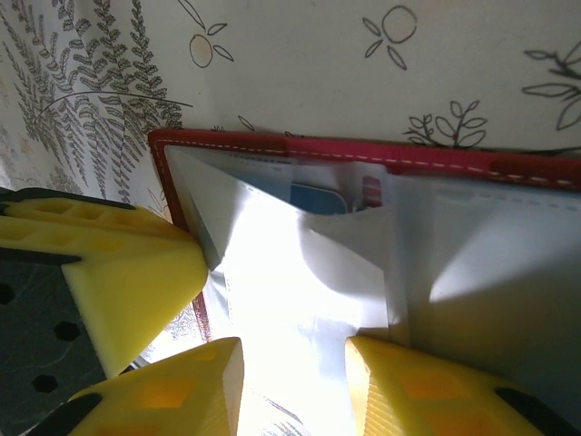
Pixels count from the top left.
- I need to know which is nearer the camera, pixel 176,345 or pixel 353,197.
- pixel 353,197
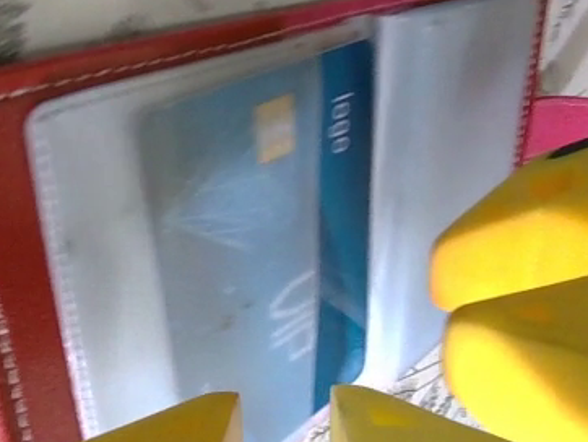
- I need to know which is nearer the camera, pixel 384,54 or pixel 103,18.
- pixel 103,18
